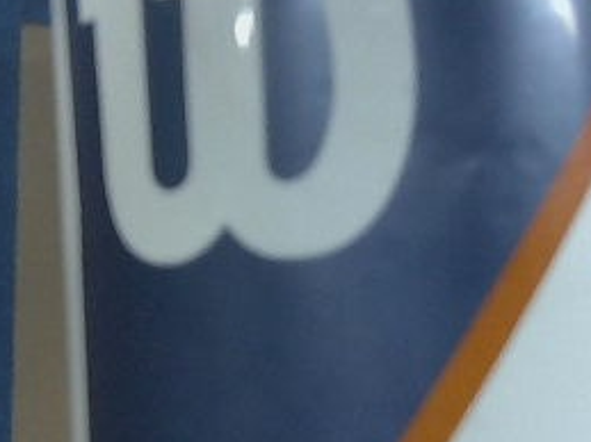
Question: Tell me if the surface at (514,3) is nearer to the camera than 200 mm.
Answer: Yes

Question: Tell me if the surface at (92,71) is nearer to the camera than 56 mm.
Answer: No

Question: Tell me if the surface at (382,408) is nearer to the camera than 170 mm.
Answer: Yes

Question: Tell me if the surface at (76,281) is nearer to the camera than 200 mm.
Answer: Yes

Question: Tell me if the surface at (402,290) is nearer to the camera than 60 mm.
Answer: No

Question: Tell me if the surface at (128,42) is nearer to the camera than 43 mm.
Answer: No

